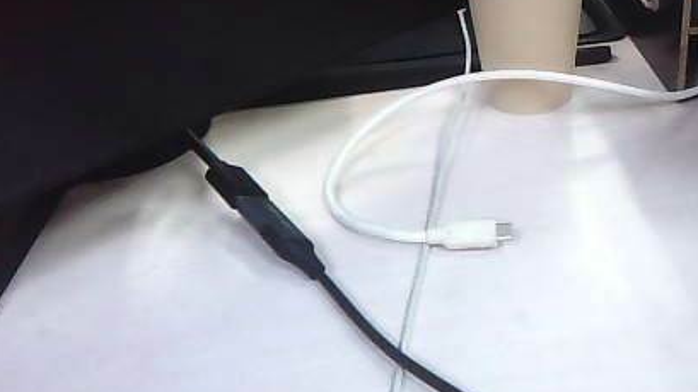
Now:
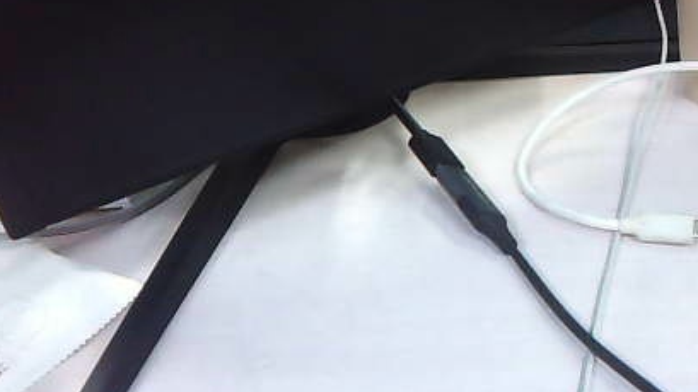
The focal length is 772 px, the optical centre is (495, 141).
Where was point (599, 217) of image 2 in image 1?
[408, 231]
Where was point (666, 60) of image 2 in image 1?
[470, 71]
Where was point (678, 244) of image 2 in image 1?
[484, 248]
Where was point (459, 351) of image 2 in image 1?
[266, 386]
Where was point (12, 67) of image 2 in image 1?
out of view
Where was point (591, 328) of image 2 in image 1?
[400, 342]
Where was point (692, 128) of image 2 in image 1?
[496, 135]
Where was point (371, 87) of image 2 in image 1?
[156, 122]
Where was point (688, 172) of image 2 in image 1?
[493, 178]
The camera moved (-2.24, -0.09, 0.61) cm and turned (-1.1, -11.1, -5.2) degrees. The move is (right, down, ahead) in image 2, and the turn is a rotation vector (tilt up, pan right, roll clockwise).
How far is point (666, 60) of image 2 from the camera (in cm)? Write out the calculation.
Same point in image 1: (470, 71)
Lens distortion: small
With the camera's turn undone = (470, 71) rotated by (1.1, 11.1, 5.2) degrees = (628, 60)
Disparity in x = 628 − 666 = -38 px
Pixels from centre = 628 − 495 = 133 px
Depth = (focal length × move right − pixels from centre × move ahead) / disparity = (772 × (-2.24) − 133 × 0.61) / (-38) = (-1729.28 − 81.13) / (-38) = -1810.41 / (-38) = 47.6 cm
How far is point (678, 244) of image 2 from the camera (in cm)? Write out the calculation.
Same point in image 1: (484, 248)
Lens distortion: small
With the camera's turn undone = (484, 248) rotated by (1.1, 11.1, 5.2) degrees = (626, 240)
Disparity in x = 626 − 678 = -52 px
Pixels from centre = 626 − 495 = 131 px
Depth = (focal length × move right − pixels from centre × move ahead) / disparity = (772 × (-2.24) − 131 × 0.61) / (-52) = (-1729.28 − 79.91) / (-52) = -1809.19 / (-52) = 34.8 cm
